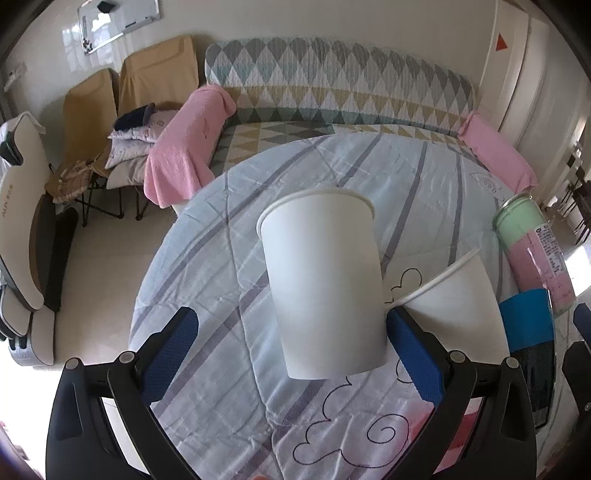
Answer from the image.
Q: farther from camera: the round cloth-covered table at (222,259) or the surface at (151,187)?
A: surface at (151,187)
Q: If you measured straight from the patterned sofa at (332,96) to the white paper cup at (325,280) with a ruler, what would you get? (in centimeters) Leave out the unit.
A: 112.6
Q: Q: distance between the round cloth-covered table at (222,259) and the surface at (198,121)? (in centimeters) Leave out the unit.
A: 68.8
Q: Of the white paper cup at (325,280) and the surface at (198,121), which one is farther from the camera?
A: surface at (198,121)
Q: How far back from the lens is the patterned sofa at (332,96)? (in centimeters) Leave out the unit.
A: 93.2
